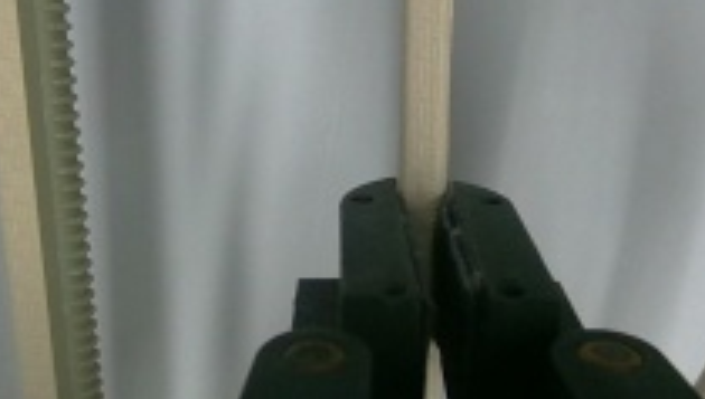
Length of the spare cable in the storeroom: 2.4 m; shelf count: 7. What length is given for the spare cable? 2.4 m
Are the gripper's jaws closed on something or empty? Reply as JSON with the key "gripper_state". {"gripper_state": "closed on something"}
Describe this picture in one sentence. A dark gripper holds a thin, pale wooden stick between its jaws in front of a light grey cloth backdrop, with a ridged, toothed strip along a piece of pale wood at the left.
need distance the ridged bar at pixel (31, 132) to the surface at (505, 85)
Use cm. 9.5
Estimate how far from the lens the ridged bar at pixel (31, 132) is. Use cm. 9.5
